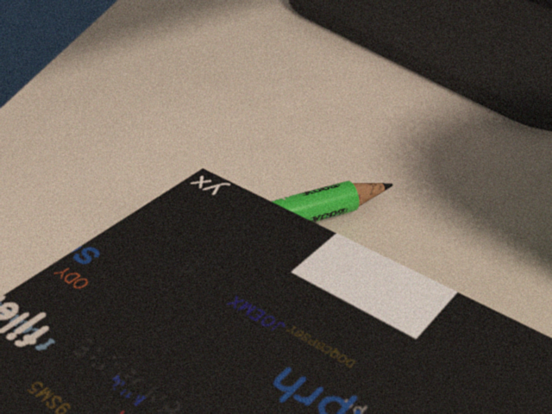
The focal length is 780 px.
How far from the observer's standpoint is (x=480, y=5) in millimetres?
360

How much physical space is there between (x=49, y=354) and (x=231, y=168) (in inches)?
4.92

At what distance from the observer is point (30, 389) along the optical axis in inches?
5.78

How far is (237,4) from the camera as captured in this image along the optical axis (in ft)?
1.249

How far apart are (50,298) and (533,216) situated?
155 millimetres

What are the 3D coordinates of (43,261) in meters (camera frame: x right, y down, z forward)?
(-0.068, 0.016, 0.227)

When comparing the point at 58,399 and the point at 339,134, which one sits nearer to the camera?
the point at 58,399

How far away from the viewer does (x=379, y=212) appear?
0.249m

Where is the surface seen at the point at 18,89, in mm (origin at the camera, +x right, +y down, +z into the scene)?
(-630, -288, 1912)

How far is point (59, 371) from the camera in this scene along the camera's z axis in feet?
0.493

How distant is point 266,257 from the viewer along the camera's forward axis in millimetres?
178

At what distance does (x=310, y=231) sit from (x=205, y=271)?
0.092ft

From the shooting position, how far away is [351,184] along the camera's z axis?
244mm

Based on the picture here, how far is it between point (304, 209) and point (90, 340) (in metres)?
0.096

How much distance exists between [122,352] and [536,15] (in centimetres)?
27.2

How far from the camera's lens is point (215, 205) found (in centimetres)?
19.4

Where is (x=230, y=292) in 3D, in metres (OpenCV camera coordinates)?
(-0.010, 0.019, 0.169)

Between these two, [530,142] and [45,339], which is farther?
[530,142]

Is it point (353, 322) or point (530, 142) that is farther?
point (530, 142)

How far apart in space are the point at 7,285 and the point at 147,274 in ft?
0.217

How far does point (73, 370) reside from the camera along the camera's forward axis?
15.1 cm
